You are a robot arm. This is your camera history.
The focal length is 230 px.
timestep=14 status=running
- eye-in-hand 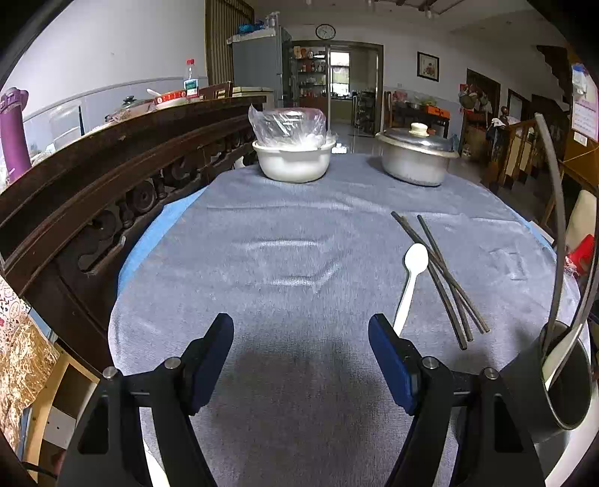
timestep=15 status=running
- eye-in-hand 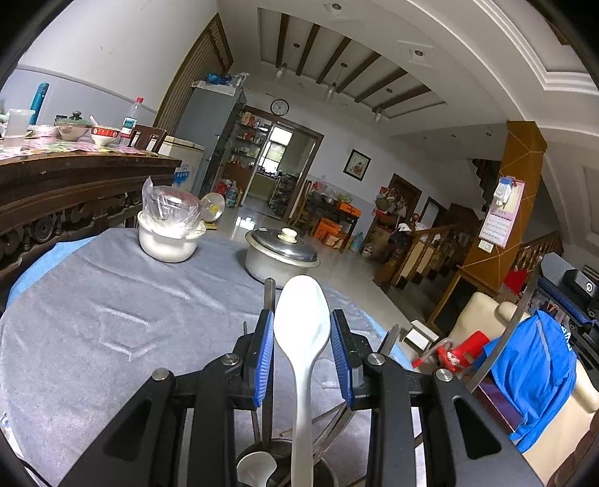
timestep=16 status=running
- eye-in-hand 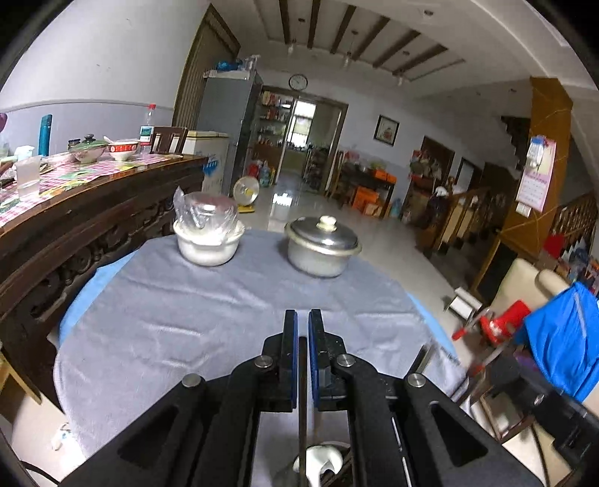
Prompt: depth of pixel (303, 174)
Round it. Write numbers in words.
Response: Four hundred ninety-three centimetres.

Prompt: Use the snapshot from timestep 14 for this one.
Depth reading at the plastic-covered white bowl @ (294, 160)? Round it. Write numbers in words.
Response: Forty-three centimetres.

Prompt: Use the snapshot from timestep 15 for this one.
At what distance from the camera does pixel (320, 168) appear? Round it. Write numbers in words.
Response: Four hundred sixty-one centimetres.

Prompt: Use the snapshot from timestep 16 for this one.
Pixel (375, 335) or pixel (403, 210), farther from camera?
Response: Pixel (403, 210).

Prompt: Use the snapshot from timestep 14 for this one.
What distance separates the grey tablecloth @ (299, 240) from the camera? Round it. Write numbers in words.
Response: Thirty-two centimetres.

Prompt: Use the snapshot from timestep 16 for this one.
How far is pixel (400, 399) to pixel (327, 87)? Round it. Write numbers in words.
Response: Five hundred four centimetres.

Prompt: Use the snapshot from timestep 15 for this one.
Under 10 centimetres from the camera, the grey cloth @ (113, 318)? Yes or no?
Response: No.

